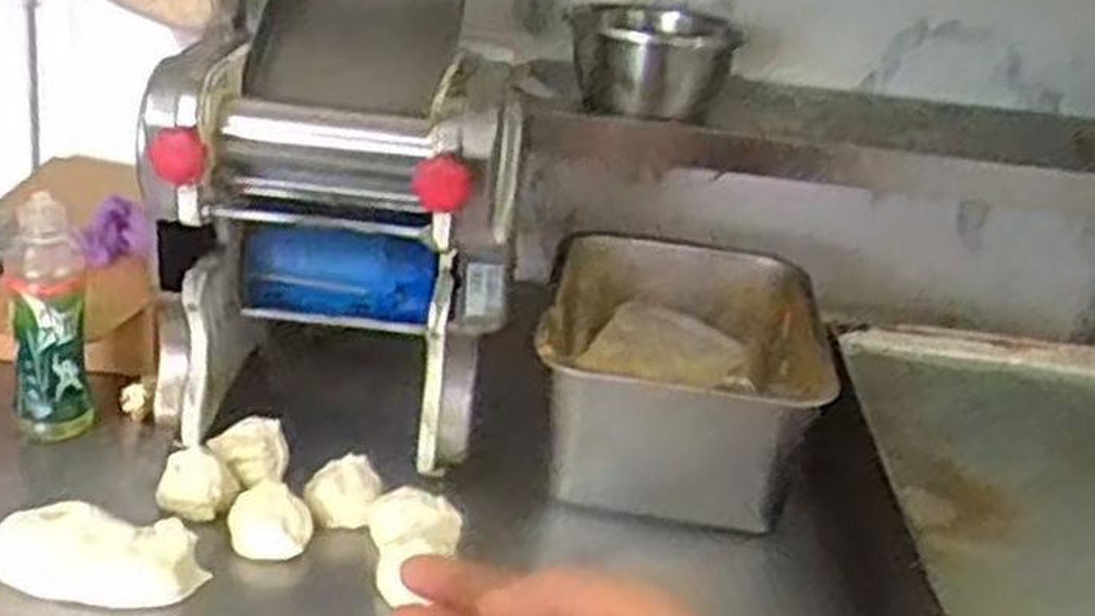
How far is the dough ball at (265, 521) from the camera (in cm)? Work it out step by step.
Edges: (226, 522), (313, 522)
Physical span ≈ 7.3 cm
Apparent span = 313 - 226 = 87 px
Focal length ≈ 1200 px
Depth = focal length * physical span / apparent span = 1200 * 7.3 / 87 = 100.7 cm
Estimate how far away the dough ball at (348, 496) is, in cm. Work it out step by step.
Edges: (302, 491), (383, 491)
Physical span ≈ 7.0 cm
Apparent span = 383 - 302 = 81 px
Depth = focal length * physical span / apparent span = 1200 * 7.0 / 81 = 103.7 cm
